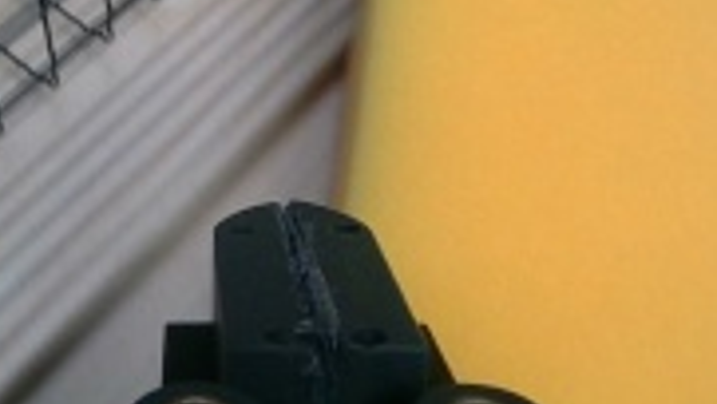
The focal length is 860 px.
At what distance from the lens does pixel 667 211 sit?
0.130 m

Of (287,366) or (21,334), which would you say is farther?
(21,334)

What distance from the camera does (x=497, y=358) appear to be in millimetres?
99

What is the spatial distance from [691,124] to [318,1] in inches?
2.73

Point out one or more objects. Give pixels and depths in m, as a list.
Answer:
- sponge (612, 168): 0.131 m

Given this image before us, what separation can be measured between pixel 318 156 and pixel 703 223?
6.0 cm

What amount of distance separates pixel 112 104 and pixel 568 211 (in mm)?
78

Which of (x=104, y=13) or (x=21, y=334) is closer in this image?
(x=21, y=334)

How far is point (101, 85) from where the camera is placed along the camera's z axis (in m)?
0.149

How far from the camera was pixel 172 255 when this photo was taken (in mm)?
139

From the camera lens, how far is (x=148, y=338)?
132 mm

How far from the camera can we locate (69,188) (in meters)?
0.140

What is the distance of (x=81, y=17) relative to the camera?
0.505 feet

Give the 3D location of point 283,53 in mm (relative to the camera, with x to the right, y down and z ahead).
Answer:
(-14, -28, 160)

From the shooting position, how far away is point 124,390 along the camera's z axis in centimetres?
12.8

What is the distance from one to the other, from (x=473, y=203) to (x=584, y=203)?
0.029 meters

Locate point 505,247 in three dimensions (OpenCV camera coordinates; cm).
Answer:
(1.6, 0.5, 10.4)
